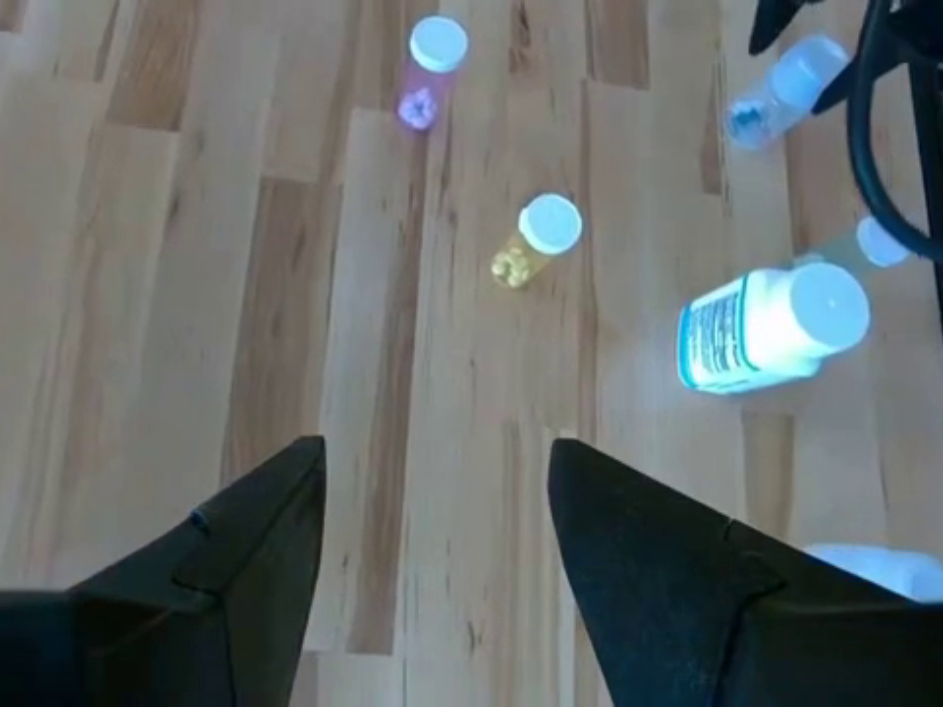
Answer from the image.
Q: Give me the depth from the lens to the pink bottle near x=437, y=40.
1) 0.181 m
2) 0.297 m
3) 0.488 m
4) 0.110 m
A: 2
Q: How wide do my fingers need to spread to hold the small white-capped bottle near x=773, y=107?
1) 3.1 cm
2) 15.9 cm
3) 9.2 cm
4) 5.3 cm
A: 1
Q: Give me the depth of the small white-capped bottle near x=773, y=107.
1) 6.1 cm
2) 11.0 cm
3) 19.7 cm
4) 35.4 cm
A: 4
